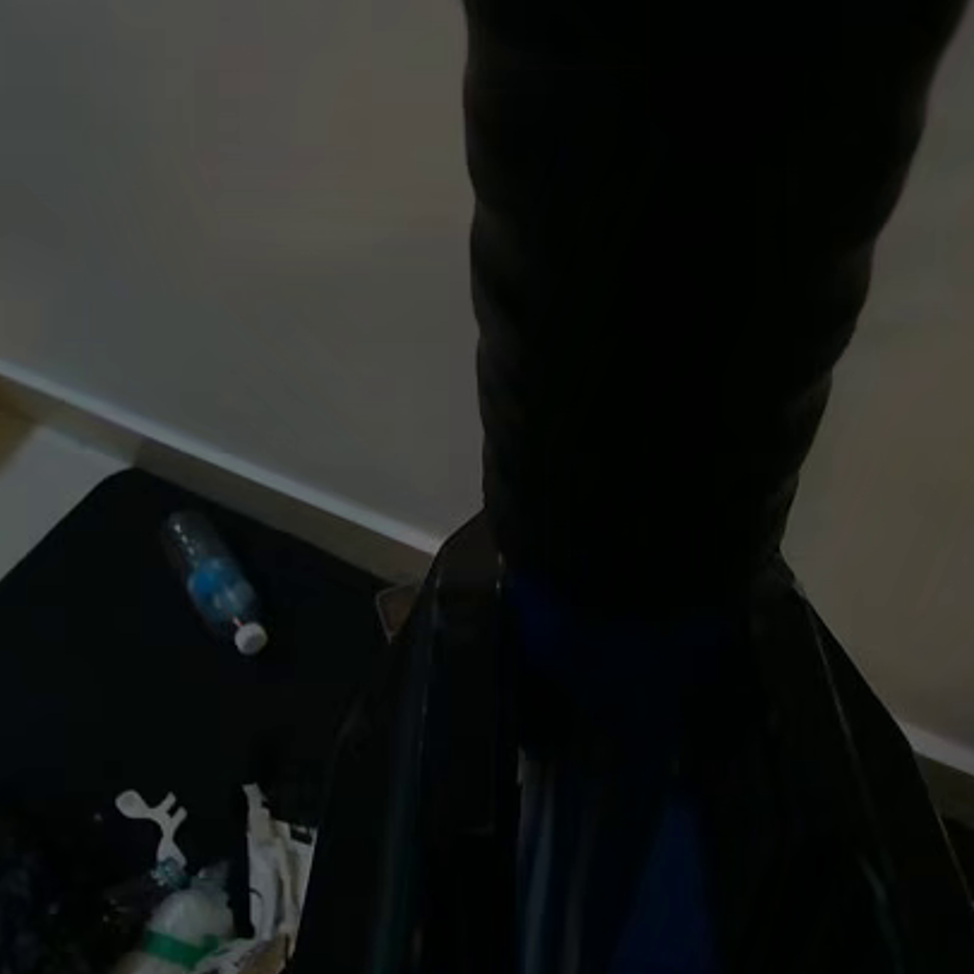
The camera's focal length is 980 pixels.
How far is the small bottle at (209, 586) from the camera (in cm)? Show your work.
Real size ≈ 5.5 cm
Endpoints: (190, 598), (239, 568)
Apparent size = √((239 − 190)² + (598 − 568)²) = 57 px
Depth = focal length × real size ÷ apparent size = 980 × 5.5 ÷ 57 = 94.6 cm
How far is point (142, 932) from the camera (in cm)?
76.8
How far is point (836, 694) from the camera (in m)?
0.070
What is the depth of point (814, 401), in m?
0.064
